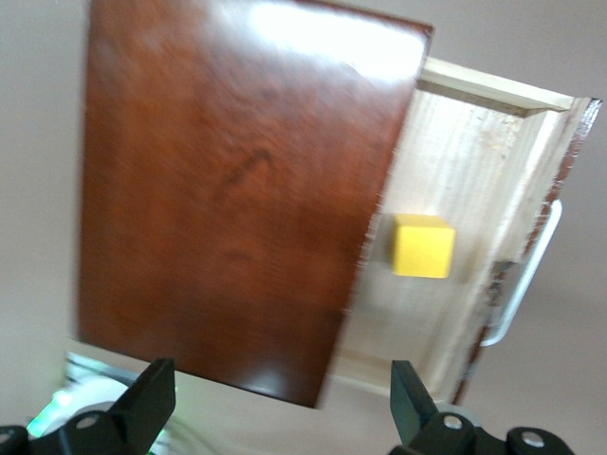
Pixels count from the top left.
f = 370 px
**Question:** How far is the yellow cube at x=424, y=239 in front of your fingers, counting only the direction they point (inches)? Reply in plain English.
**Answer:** Moving straight along its axis, the tool tip reaches the level of the yellow cube at x=424, y=239 after 7 in.

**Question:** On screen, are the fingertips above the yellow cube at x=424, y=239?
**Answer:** No.

